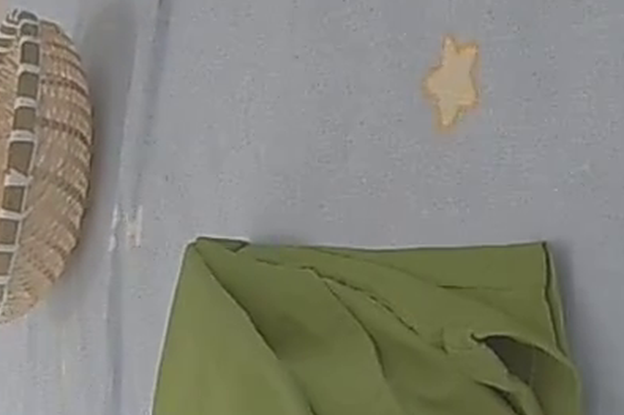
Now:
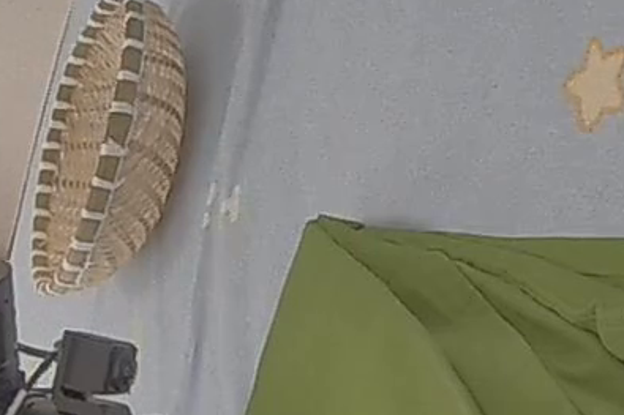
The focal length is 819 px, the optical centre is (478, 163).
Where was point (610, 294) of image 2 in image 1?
[467, 310]
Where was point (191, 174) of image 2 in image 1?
[99, 197]
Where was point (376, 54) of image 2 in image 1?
[253, 62]
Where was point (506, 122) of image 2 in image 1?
[370, 127]
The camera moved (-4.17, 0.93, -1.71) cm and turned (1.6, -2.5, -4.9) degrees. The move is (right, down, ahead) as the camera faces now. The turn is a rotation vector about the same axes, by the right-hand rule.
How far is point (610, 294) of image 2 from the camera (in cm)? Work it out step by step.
Match in image 1: (467, 310)
Lens distortion: small
Without the rotation = (467, 310) rotated by (-1.6, 2.5, 4.9) degrees = (489, 334)
Parallax in x = 489 - 610 = -121 px
Pixels from centre = 489 - 478 = 11 px
Depth = (focal length * move right - pixels from centre * move ahead) / parallax = (819 * (-4.17) - 11 * (-1.71)) / (-121) = (-3415.23 - (-18.81)) / (-121) = -3396.42 / (-121) = 28.1 cm
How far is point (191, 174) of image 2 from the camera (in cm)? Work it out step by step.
Match in image 1: (99, 197)
Lens distortion: too large to triangulate
Depth ≈ 63.5 cm
